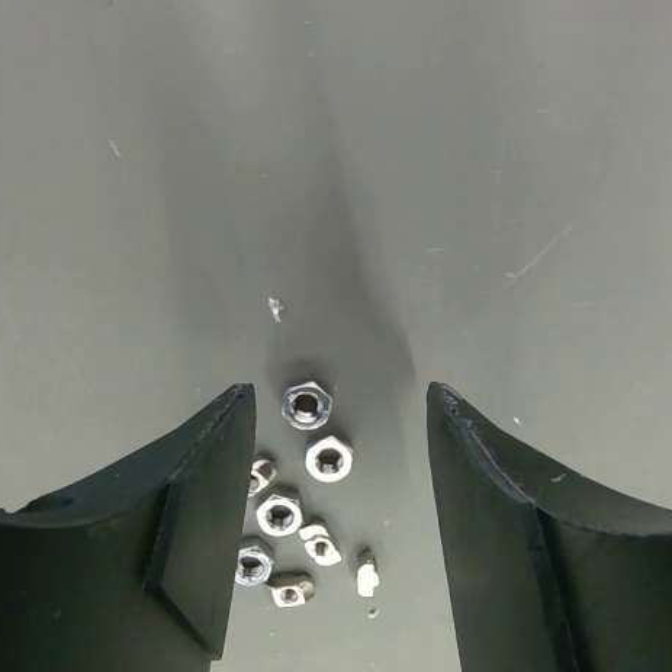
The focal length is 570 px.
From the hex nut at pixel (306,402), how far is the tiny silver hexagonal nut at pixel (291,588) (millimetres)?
62 mm.
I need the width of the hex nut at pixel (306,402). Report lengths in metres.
0.014 m.
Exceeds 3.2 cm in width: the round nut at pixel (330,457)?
No.
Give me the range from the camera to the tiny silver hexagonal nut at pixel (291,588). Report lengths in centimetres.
17.6 cm.
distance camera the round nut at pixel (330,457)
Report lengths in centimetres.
16.9 cm.
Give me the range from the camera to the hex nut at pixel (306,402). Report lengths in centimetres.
16.4 cm.
